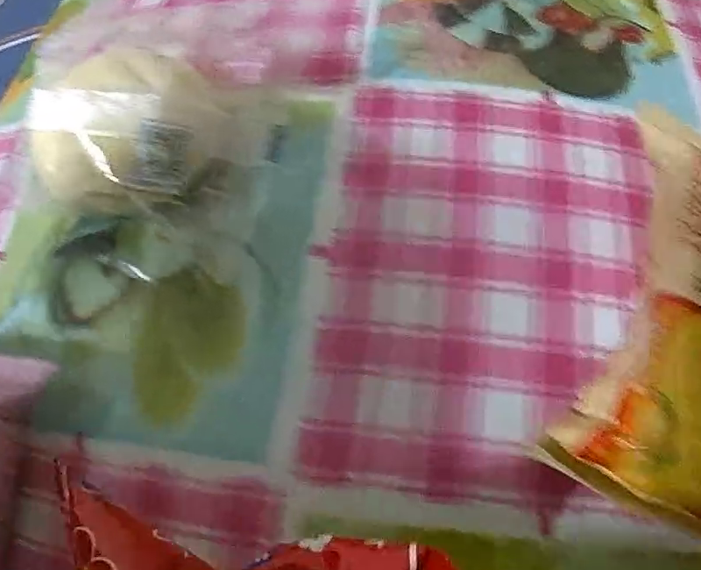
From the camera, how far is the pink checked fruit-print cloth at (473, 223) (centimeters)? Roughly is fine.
approximately 14 centimeters
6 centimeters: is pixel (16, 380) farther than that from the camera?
yes
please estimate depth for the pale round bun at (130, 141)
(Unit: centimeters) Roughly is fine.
approximately 12 centimeters
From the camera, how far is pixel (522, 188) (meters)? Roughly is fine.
approximately 0.15 meters
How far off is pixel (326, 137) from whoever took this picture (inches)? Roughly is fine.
approximately 6 inches
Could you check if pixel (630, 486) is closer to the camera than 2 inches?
no
